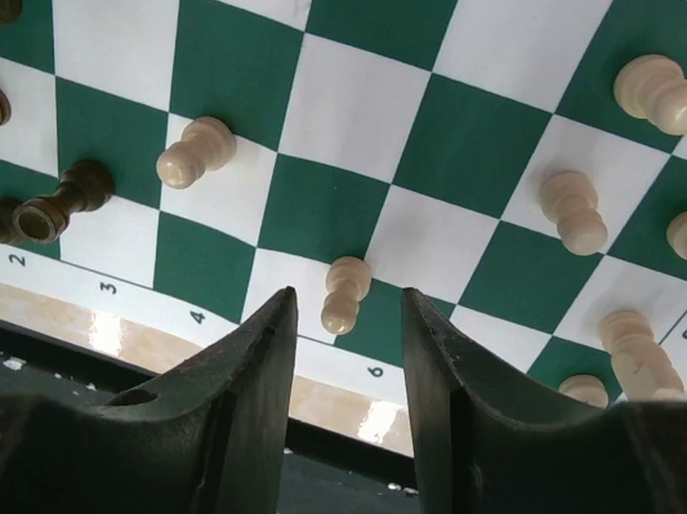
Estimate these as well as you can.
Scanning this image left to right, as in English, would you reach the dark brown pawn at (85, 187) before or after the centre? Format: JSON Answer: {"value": "before"}
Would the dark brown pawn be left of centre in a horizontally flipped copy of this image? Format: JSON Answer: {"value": "no"}
